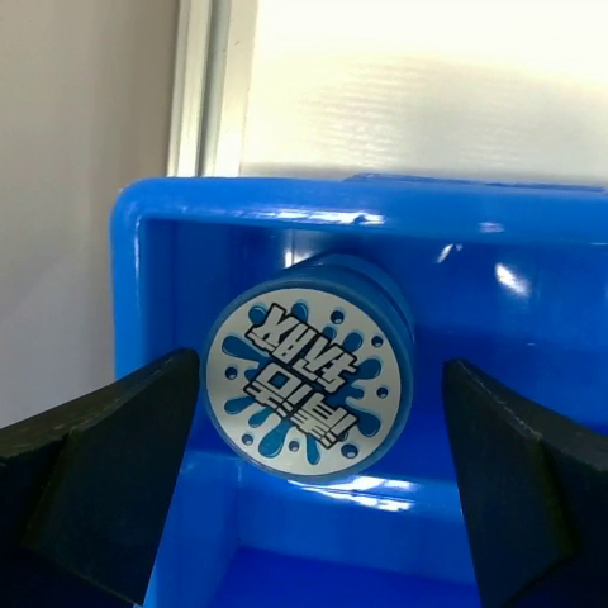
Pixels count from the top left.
Q: What is the distance between the camera and the blue-white tape roll @ (309, 367)?
A: 14.3 cm
Q: need to line the fingers up with the tray @ (440, 210), which way, left or right?
A: Right
